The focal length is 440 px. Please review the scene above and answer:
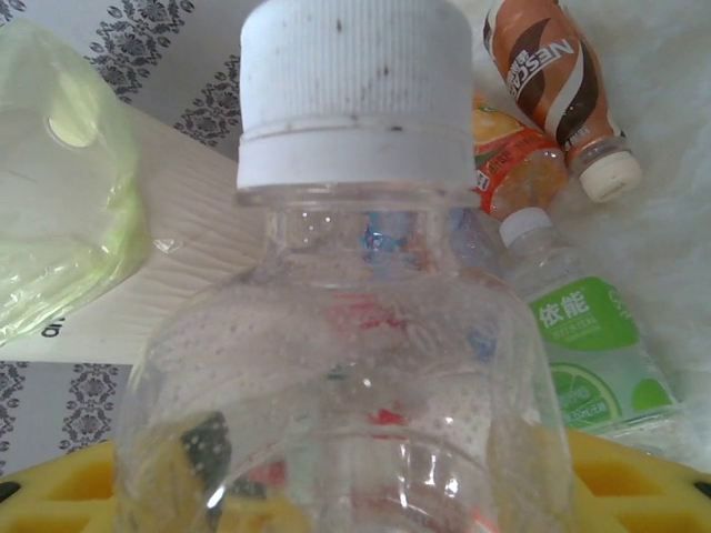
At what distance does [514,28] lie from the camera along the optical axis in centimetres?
29.9

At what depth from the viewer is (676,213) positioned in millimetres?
258

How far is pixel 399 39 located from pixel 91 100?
0.995ft

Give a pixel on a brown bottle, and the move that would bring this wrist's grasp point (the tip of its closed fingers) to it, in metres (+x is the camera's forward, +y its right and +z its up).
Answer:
(542,61), offset (0.189, 0.121, 0.172)

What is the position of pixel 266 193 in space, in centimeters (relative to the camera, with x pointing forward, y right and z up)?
(8.2, -1.7, 1.5)

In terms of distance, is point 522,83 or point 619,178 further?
point 522,83

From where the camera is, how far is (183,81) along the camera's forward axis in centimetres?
57.8

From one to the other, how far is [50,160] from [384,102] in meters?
0.29

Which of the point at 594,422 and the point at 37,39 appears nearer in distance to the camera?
the point at 594,422

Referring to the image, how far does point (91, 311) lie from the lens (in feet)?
1.05

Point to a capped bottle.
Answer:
[356,366]

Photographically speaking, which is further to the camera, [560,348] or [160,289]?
[160,289]

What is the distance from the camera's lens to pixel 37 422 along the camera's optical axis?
659mm

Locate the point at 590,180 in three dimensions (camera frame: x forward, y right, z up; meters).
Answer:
(0.271, 0.146, 0.057)

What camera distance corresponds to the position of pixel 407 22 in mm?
77

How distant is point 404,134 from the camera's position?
7.9 centimetres

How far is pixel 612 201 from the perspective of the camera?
0.28m

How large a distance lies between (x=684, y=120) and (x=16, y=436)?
33.98 inches

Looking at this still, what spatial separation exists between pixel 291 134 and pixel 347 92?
0.040ft

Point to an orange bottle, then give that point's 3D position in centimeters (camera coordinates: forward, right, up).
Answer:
(513,161), at (27.6, 10.0, 7.0)
